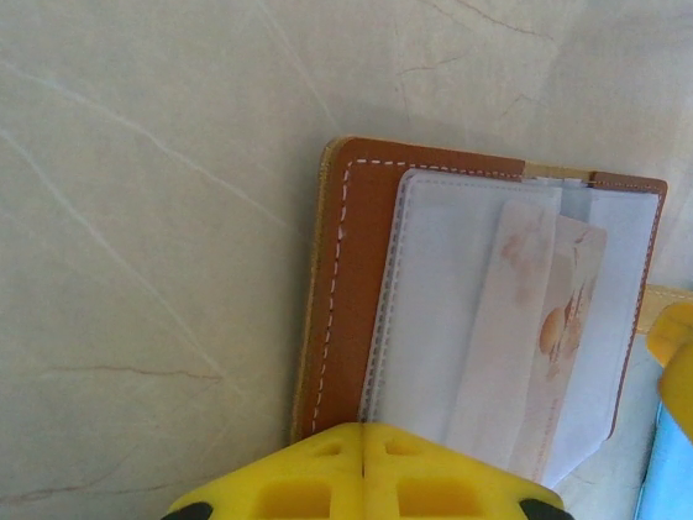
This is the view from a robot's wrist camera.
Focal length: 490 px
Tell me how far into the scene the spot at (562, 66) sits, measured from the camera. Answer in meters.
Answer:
about 0.127 m
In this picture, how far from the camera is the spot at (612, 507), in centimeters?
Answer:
about 23.9 cm
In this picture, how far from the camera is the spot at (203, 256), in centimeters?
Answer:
about 7.1 cm
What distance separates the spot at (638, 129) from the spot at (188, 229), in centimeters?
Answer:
about 16.5 cm
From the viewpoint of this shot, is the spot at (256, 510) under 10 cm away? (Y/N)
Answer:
Y
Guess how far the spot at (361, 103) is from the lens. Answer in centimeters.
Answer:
about 8.5 cm
